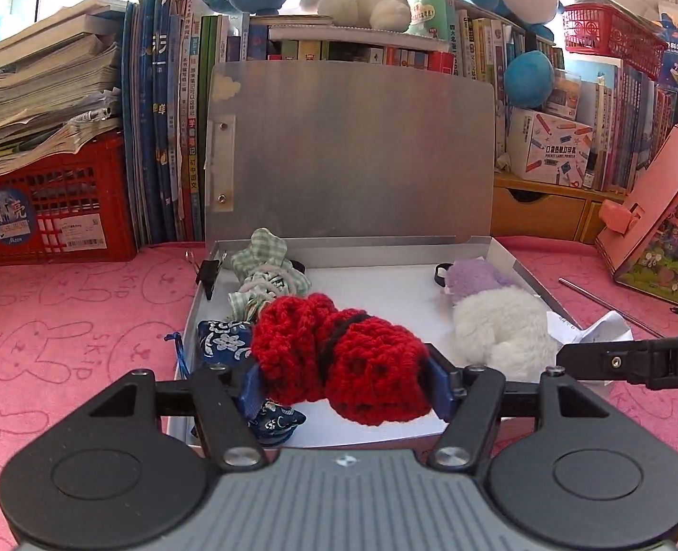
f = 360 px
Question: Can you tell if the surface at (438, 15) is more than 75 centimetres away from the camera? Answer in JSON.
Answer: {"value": false}

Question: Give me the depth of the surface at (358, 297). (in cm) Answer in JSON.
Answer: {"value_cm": 31.8}

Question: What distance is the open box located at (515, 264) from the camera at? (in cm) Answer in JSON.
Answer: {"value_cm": 33.0}

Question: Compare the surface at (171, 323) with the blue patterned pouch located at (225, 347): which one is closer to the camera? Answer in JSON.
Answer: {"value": "blue patterned pouch located at (225, 347)"}

